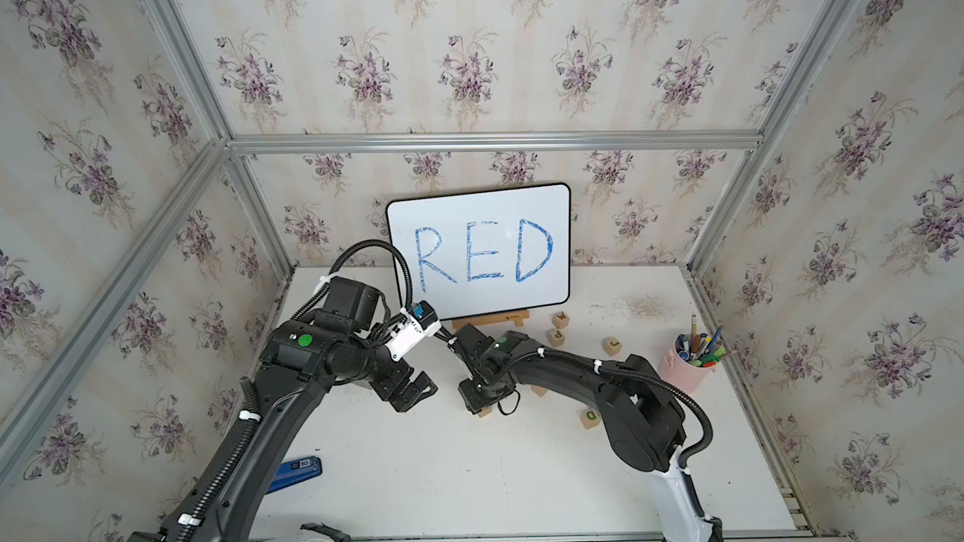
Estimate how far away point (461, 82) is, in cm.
90.1
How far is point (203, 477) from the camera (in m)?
0.404
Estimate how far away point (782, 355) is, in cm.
95.0
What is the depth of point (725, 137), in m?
0.968
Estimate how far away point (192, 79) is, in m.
0.829
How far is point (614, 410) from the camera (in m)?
0.521
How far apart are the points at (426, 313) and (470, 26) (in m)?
0.585
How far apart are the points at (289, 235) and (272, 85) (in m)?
0.397
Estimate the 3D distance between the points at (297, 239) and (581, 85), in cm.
81.5
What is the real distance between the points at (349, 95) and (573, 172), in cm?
53.8
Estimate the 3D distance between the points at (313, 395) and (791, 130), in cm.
106.8
